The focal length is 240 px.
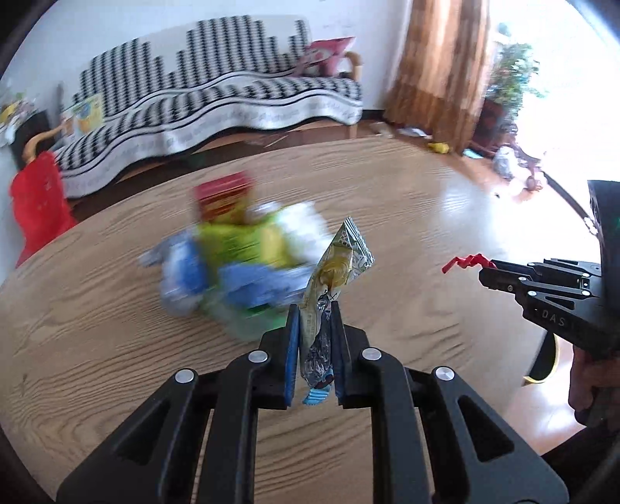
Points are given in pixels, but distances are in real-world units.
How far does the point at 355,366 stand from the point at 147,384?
0.206 metres

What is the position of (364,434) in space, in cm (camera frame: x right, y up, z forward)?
(4.4, -14.7, 14.8)

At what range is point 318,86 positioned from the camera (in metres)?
0.866

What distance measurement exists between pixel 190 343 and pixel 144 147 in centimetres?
84.5

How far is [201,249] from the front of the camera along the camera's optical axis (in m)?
0.207

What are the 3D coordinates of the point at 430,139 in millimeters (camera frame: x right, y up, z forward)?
(1062, 993, 1728)

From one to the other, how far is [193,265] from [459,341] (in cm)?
27.4

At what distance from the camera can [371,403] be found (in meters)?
0.063

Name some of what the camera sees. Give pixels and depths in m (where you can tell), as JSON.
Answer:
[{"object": "yellow snack wrapper", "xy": [336, 285], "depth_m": 0.110}, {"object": "table", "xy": [97, 349]}, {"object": "black-and-white patterned sofa", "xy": [217, 97], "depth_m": 0.733}, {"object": "brown curtain", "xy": [438, 66]}]

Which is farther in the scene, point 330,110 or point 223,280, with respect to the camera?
point 330,110

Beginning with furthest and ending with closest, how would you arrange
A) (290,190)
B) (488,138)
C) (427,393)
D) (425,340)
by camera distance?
1. (488,138)
2. (290,190)
3. (425,340)
4. (427,393)

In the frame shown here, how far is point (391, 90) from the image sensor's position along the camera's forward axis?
1.730m

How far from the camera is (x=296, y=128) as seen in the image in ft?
3.081

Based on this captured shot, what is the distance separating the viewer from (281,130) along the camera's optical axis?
904 mm

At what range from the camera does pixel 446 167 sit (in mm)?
454

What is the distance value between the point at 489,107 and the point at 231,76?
7.251 ft

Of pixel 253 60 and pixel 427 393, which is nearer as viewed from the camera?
pixel 427 393

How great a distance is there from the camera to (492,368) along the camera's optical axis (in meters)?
0.176
